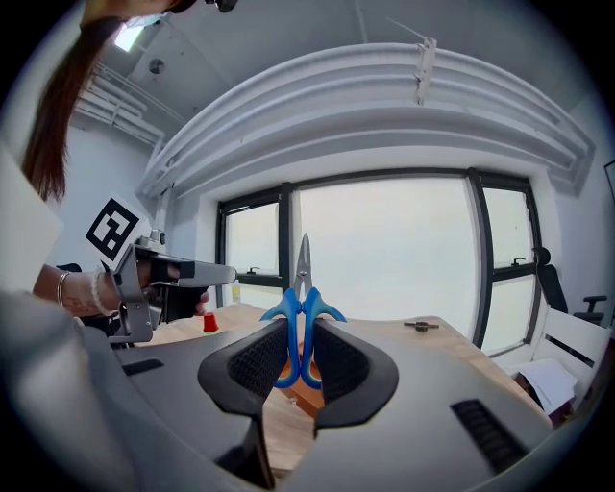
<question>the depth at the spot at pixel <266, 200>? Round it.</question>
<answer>130 centimetres</answer>
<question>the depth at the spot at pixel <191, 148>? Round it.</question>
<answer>86 centimetres</answer>
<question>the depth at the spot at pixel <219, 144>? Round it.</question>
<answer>86 centimetres</answer>
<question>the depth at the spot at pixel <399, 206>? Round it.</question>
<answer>99 centimetres</answer>
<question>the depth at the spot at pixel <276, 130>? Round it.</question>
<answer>85 centimetres</answer>
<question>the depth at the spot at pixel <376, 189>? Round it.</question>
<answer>105 centimetres</answer>
